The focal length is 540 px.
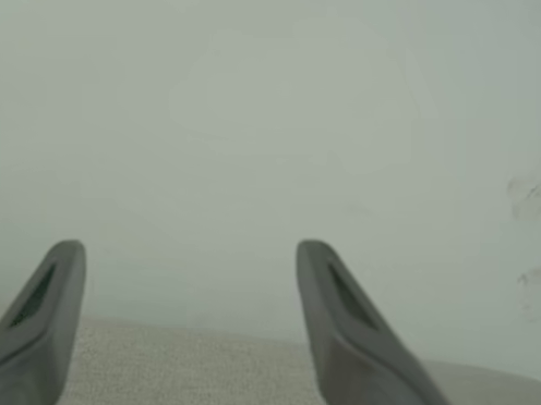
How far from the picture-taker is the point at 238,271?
0.57m

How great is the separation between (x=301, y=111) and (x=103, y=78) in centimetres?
19.5

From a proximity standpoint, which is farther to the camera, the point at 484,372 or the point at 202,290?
the point at 202,290

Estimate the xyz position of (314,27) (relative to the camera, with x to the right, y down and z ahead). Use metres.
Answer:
(0.038, -0.160, 0.505)

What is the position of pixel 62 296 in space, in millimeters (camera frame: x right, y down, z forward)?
(-36, 16, 88)

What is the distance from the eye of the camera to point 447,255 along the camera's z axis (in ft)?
1.90

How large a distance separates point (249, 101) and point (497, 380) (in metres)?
0.32

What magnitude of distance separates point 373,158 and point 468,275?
0.543 ft

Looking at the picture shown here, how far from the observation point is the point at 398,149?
0.54 metres

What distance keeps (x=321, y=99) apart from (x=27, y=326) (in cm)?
46.7

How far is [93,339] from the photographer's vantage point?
1.221 feet

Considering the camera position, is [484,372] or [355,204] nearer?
[484,372]

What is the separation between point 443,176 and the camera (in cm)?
55.3

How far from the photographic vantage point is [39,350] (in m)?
0.08

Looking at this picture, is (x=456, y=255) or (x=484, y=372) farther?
(x=456, y=255)

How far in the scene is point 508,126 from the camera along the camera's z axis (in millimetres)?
542

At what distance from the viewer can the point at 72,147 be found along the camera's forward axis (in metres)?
0.52

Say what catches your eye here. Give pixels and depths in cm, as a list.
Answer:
- pale wall (188, 36): 49.9 cm
